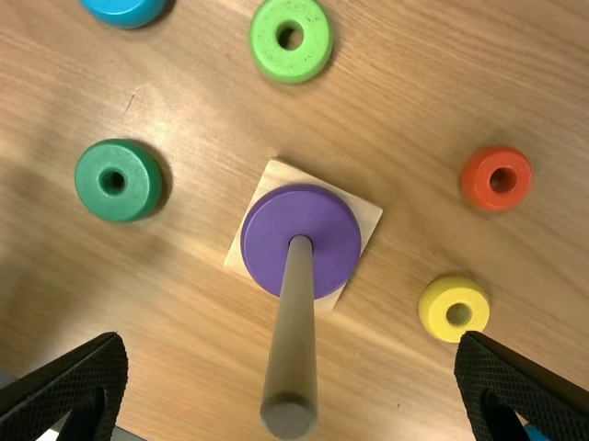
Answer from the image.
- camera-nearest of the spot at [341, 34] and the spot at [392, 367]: spot at [341, 34]
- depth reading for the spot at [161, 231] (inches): 10.5
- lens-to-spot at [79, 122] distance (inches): 9.9
